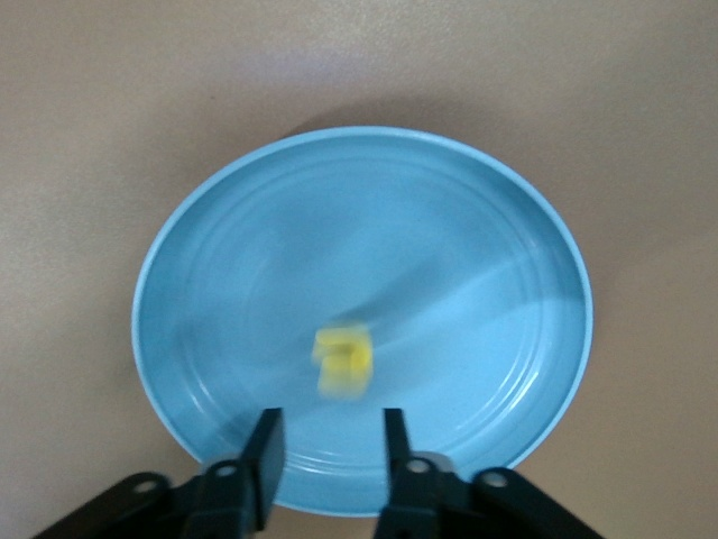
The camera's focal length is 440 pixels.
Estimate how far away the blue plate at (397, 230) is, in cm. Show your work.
Real size ≈ 19.2 cm
Edges: (145, 390), (572, 241)
Apparent size = √((572 − 145)² + (390 − 241)²) = 452 px
Distance from the camera = focal length × real size / apparent size = 440 × 19.2 / 452 = 18.7 cm
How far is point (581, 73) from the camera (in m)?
0.166
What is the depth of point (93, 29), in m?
0.157
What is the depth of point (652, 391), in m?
0.230
